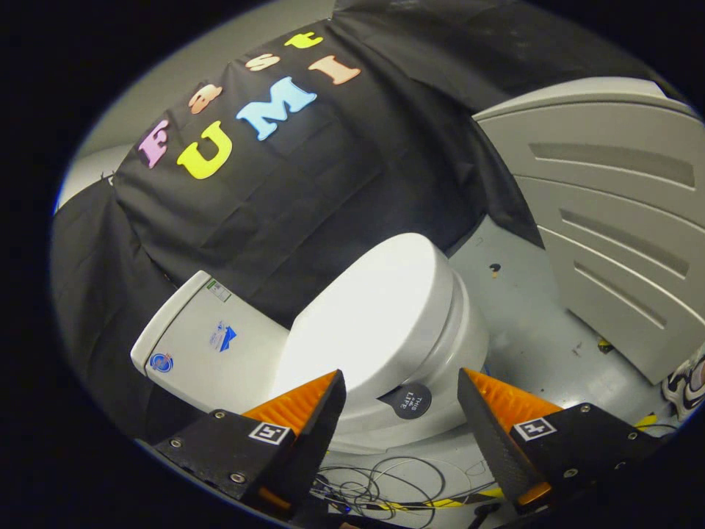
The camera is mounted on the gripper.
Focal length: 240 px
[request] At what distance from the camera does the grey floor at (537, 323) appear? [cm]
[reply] 43.4 centimeters.
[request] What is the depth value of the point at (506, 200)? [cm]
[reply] 81.6 centimeters.
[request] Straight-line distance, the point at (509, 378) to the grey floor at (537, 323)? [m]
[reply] 0.172 meters.
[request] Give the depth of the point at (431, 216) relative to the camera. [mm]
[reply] 1038 millimeters.
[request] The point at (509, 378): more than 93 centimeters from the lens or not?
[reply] Nope.
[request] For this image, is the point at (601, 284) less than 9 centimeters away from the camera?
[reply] Nope.
